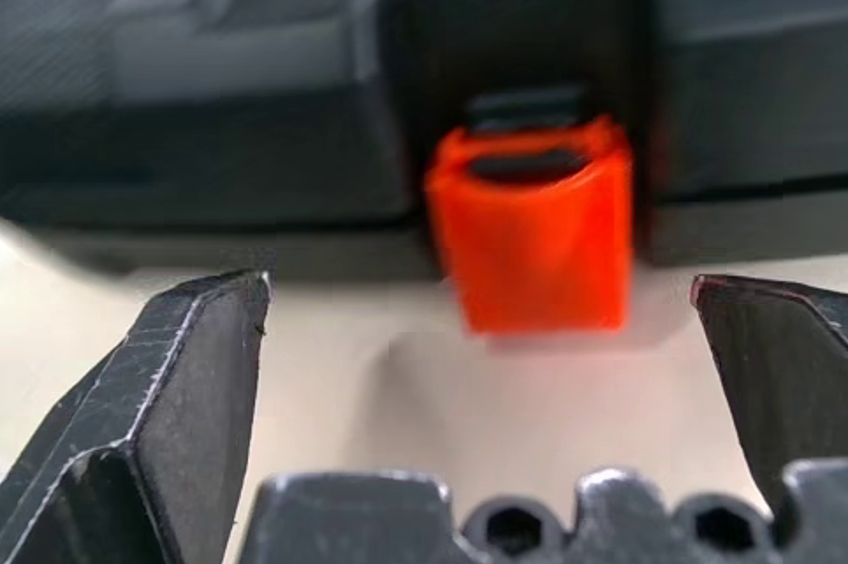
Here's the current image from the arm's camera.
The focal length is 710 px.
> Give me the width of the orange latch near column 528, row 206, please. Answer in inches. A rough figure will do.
I'd estimate 1 inch.
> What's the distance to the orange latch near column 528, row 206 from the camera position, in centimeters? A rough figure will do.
That's 10 centimeters.
